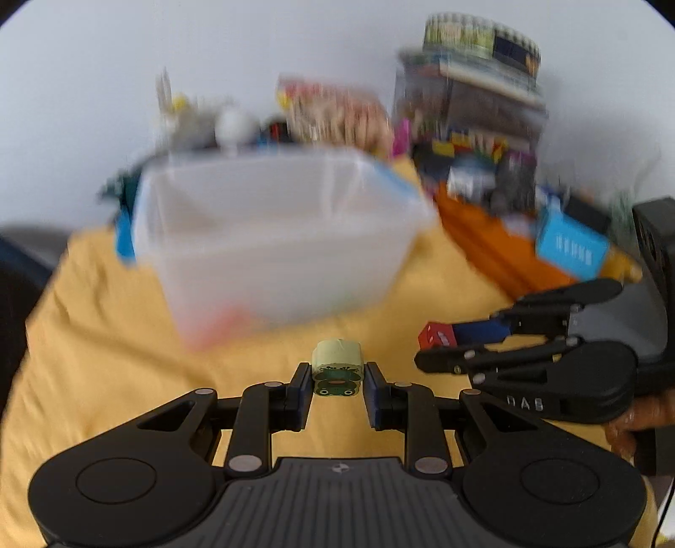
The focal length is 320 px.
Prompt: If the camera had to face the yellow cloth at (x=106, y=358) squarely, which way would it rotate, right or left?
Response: left

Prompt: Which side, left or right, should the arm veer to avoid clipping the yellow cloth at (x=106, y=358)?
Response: right

